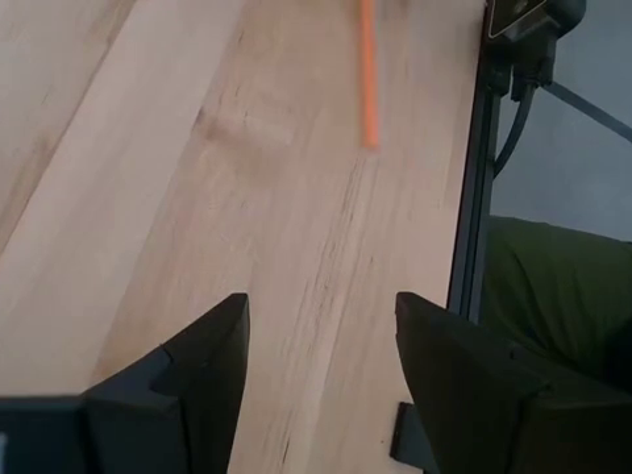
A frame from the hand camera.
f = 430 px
Query: Estimate depth: the point at x=233, y=108. Give it in cm.
Result: The camera sees the point at x=233, y=108 at a depth of 20.5 centimeters.
Query: Which one's nearer, the stick at pixel x=366, y=79 or the point at x=206, y=431?
Result: Depth-wise, of the stick at pixel x=366, y=79 and the point at x=206, y=431, the nearer is the point at x=206, y=431.
Query: For the point at x=628, y=77 and the point at x=63, y=54, whose distance to the camera is larger?
Result: Of the point at x=628, y=77 and the point at x=63, y=54, the one sitting further away is the point at x=628, y=77.
Query: So how far is the stick at pixel x=366, y=79 from the point at x=63, y=54 (cm)?
Result: The vector from the stick at pixel x=366, y=79 to the point at x=63, y=54 has a length of 15.5 centimeters.
Query: the depth at the point at x=381, y=244 (cm)?
Result: The point at x=381, y=244 is at a depth of 22.1 centimeters.
Query: Estimate the camera's range to the point at x=30, y=29. Give it in cm.
Result: The depth of the point at x=30, y=29 is 17.4 centimeters.
Query: I'd like the distance from the camera to the point at x=337, y=335. Give it in cm.
Result: Along the camera's viewing axis, the point at x=337, y=335 is 19.8 centimeters out.
